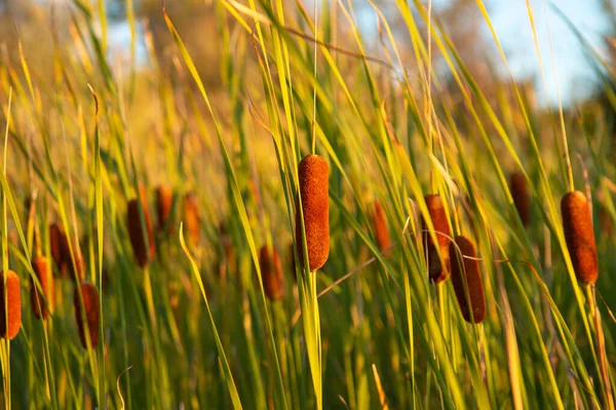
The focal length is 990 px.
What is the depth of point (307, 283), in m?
0.981
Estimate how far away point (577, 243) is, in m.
1.079
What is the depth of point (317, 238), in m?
0.959
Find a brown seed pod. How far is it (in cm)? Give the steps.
Location: (314, 210)
Edges: (314, 155), (314, 270)
Span in the image = 270 - 155 = 115 px
True span ≈ 11.0 cm
Depth = focal length × true span / span in the image = 990 × 11.0 / 115 = 94.7 cm
